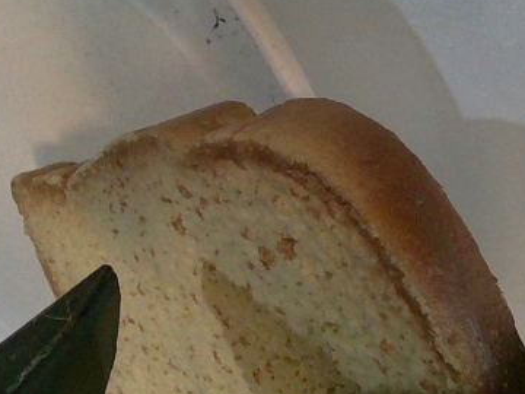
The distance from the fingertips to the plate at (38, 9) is five inches.
